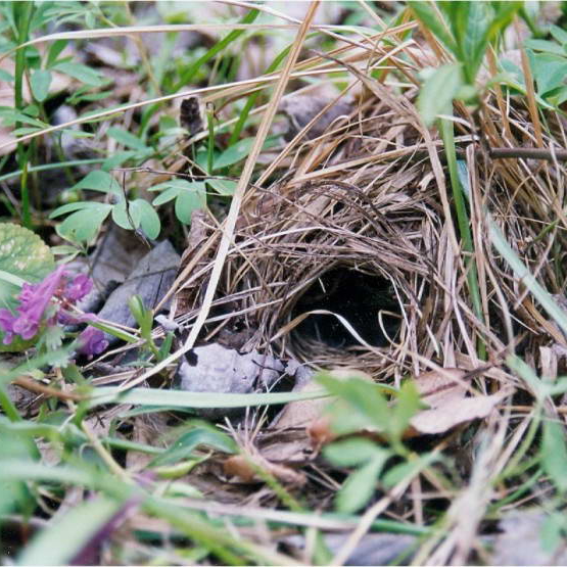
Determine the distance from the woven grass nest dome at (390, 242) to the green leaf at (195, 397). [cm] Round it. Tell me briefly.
Somewhere around 12 cm.

